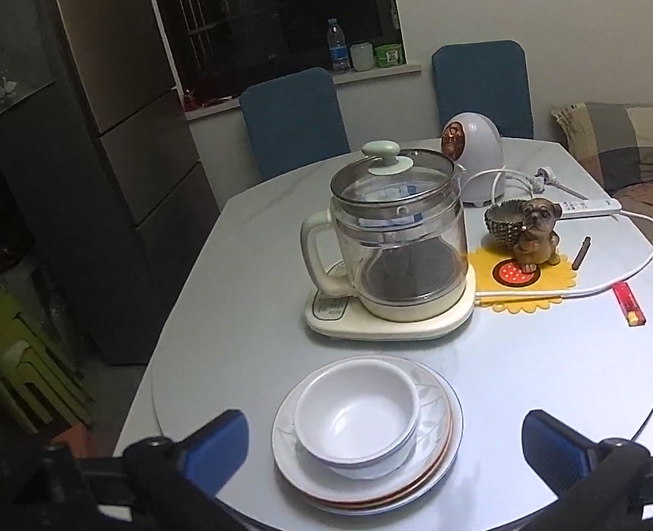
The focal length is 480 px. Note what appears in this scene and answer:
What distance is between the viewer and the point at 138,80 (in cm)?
155.8

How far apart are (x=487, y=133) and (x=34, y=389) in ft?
5.699

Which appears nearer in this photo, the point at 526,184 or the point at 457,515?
the point at 457,515

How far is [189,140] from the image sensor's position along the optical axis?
1.881 meters

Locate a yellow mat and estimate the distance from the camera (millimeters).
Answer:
[518, 285], 639 millimeters

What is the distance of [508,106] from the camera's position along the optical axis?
166.1cm

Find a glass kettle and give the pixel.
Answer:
(397, 233)

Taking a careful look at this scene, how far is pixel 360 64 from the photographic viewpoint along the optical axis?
5.744 ft

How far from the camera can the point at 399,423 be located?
46.9 centimetres

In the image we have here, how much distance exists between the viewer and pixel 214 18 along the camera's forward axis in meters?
1.748

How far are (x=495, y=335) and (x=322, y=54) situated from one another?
155.0 centimetres

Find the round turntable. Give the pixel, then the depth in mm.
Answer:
(539, 368), 510 mm

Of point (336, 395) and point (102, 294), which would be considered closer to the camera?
point (336, 395)

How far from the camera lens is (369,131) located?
1877mm

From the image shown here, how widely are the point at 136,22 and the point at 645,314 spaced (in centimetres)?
181.4

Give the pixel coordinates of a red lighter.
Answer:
[629,304]

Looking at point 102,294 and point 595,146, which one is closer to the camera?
point 595,146

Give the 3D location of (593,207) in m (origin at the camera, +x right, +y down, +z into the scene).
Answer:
(0.465, -0.110, 0.738)

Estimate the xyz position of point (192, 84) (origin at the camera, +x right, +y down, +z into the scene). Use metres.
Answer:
(-0.596, -0.785, 1.909)

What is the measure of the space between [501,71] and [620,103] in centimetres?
53.2

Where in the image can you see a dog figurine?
[535,230]

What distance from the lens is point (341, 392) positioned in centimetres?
51.0
